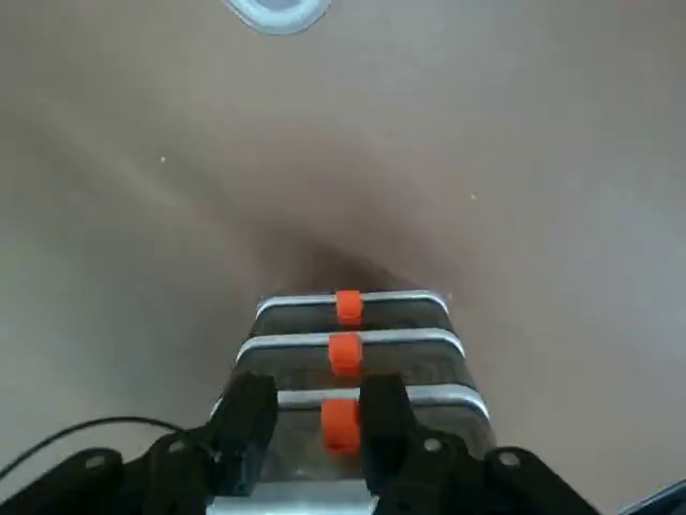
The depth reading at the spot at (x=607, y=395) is 307 mm.
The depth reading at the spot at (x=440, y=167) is 248 mm.
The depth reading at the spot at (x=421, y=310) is 259 mm.
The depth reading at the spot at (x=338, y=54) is 227 mm.
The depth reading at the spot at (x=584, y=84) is 228 mm.
